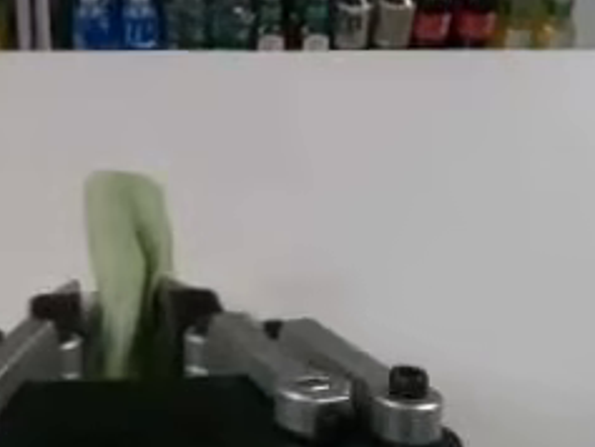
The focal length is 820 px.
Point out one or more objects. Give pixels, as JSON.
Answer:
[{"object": "shirt", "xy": [124, 237]}]

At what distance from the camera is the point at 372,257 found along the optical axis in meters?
0.341

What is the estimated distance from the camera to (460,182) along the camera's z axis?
40.2cm

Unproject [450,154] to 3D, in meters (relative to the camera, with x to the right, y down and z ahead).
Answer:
(0.072, -0.035, 0.424)

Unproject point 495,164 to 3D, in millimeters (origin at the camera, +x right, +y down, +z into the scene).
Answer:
(92, -29, 420)

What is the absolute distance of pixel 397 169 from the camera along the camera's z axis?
40.6 centimetres

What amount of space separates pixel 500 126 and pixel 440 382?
0.692 feet

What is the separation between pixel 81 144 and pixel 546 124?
0.808 ft

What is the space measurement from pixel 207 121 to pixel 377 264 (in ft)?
0.458

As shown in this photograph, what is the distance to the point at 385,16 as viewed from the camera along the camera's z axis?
1382 mm

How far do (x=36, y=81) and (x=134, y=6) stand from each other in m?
0.880

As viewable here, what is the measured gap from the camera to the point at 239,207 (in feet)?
1.184

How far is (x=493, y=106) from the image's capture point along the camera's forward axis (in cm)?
48.1

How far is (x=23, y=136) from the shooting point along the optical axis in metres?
0.394

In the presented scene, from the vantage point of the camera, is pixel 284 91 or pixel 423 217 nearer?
pixel 423 217

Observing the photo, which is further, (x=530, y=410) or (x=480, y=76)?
(x=480, y=76)

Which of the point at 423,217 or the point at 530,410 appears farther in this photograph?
the point at 423,217

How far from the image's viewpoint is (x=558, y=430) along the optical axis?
0.273 m
